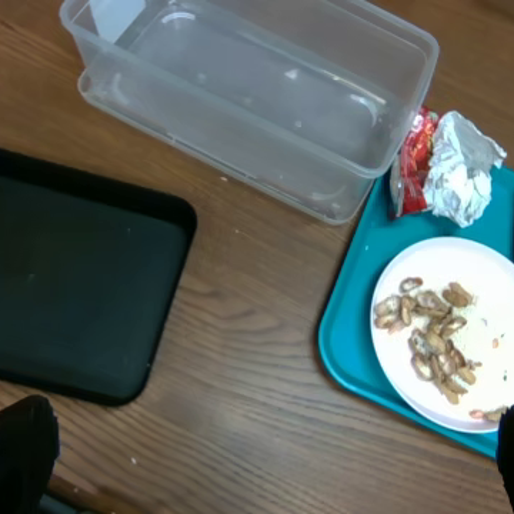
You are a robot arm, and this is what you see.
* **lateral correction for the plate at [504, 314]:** right
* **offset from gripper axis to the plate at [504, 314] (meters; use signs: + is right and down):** [0.22, 0.18]
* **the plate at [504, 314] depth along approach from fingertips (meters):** 0.32
